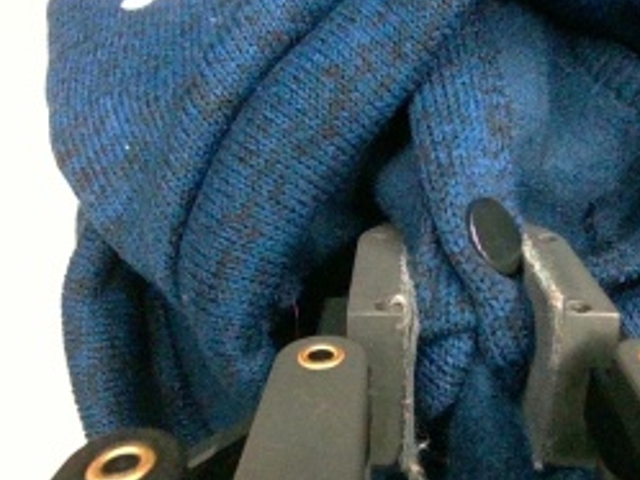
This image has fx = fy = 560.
Which has the larger depth value, pixel 29,473 or pixel 291,6?
Answer:
pixel 29,473
Give the depth of pixel 425,396 relative to the camera. Answer in millimetres. Leave out the unit.
Answer:
88
What's the camera depth reading for pixel 456,57? Answer in millimetres. Leave out the unit.
Answer:
90
So how far away from us is pixel 32,88 in this picture? Answer in millimetres. Leave out the unit.
Answer:
357
